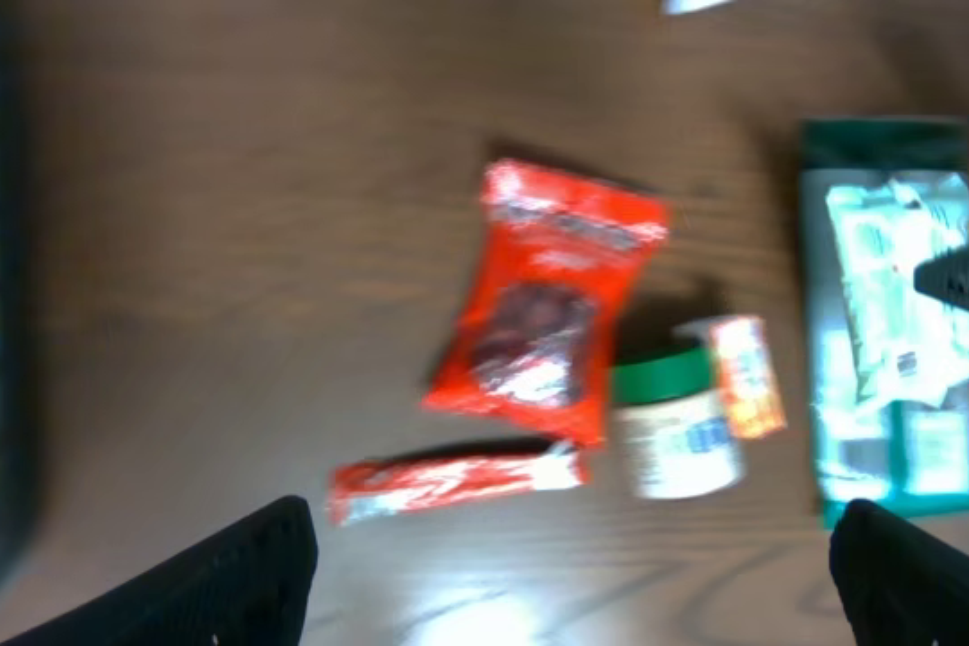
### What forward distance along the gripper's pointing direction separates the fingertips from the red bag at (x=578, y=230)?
27.3 cm.

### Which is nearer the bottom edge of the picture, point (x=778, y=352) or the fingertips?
The fingertips.

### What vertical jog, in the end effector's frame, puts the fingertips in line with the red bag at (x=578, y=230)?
Down by 3.3 cm.

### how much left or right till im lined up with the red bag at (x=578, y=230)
Right by 0.5 cm.

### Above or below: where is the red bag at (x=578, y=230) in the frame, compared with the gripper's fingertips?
Above.

